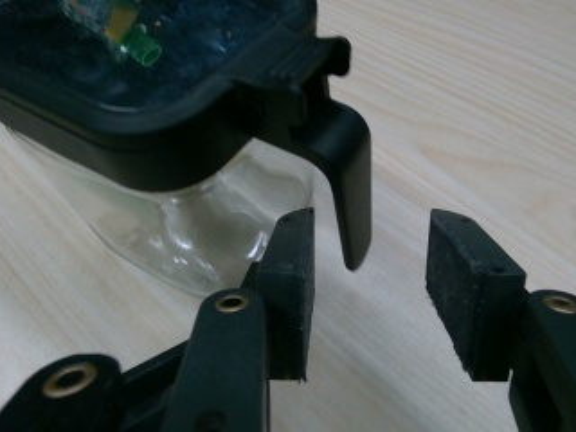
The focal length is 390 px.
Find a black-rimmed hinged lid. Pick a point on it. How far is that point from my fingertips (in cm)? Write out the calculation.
Where the fingertips would meet: at (368, 238), depth ≈ 11.2 cm
Black-rimmed hinged lid: at (141, 83), depth ≈ 8.3 cm
Ahead = object depth − fingertip depth = 8.3 − 11.2 = -2.9 cm
Right of the fingertips ≈ -5.1 cm
Down from the fingertips ≈ -3.5 cm
Distance = √(ahead² + right² + down²) = √((-2.9)² + (-5.1)² + (-3.5)²) = 6.8 cm
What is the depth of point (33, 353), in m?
0.134
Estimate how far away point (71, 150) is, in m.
0.088
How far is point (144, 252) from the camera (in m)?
0.156
